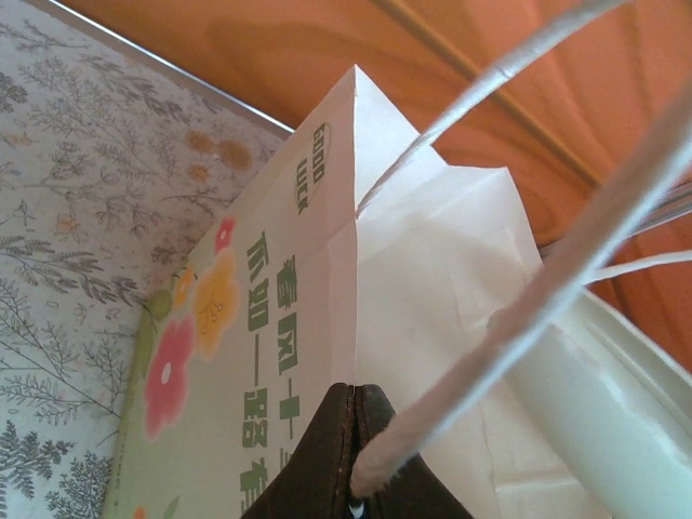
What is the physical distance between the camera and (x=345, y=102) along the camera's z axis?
158 mm

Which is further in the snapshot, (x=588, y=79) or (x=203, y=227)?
(x=588, y=79)

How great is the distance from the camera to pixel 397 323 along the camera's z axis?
0.229m

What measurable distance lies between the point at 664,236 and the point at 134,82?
807 millimetres

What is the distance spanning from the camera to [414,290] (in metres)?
0.226

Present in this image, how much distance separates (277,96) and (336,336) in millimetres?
469

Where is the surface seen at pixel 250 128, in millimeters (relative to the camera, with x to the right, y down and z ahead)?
(-112, -152, 490)

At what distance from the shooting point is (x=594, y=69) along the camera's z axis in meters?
0.506

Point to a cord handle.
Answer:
(508, 324)

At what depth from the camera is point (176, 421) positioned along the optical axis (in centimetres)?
21.6

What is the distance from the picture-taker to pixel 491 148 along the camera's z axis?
62.0 cm

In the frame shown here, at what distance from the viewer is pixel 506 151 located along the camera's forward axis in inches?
24.59

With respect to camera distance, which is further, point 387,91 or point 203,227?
point 387,91

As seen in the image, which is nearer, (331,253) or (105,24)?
(331,253)

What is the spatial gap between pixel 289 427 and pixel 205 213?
1.019 ft

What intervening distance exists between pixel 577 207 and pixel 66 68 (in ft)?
2.474

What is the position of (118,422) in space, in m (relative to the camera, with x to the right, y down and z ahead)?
(-0.159, 0.114, 0.291)

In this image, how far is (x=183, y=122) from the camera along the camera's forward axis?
0.432 metres
